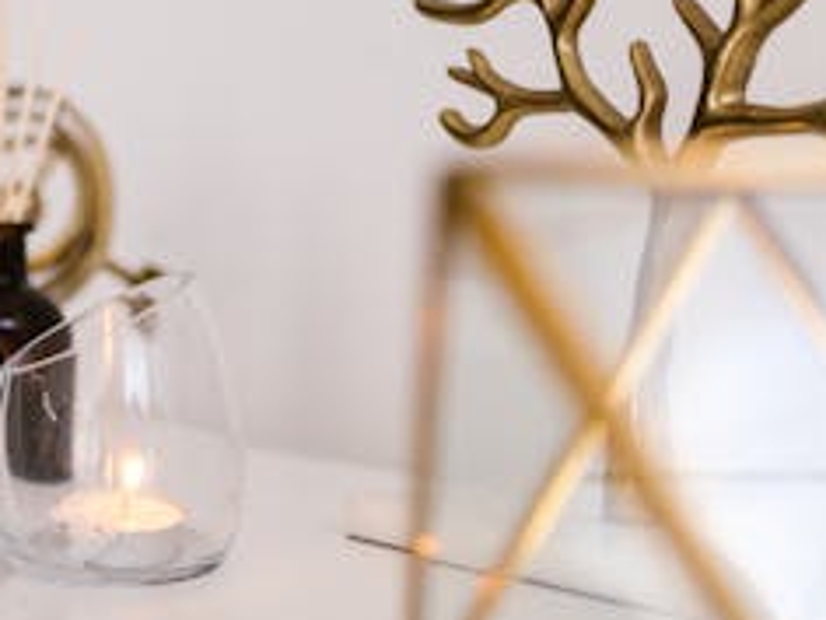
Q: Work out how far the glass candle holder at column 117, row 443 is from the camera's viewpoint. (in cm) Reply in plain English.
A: Maybe 77.6 cm.
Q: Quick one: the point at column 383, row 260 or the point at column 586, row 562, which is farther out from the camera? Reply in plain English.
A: The point at column 383, row 260 sits farther back.
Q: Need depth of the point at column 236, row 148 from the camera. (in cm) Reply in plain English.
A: 110.3 cm.
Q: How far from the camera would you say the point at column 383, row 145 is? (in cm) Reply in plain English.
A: Maybe 101.3 cm.
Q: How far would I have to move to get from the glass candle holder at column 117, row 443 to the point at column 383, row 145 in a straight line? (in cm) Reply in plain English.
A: My estimate is 28.2 cm.
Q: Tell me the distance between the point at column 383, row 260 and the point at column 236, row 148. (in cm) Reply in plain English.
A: Straight line: 11.8 cm.
